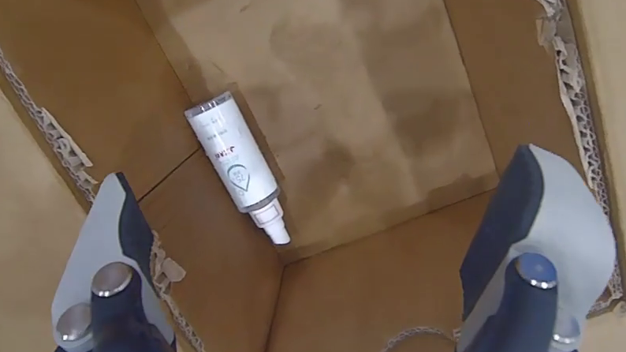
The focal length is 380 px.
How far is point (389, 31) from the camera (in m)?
0.305
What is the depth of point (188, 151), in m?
0.293
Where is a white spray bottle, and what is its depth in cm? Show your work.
Pixel: (237, 163)
Opposite edges: (206, 101), (285, 244)
Apparent size = sqrt((285 - 206)^2 + (244 - 101)^2) = 163 px
Actual size: about 14.0 cm
Distance from the camera = focal length * actual size / apparent size = 380 * 14.0 / 163 = 32.6 cm
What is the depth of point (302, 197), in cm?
35.1
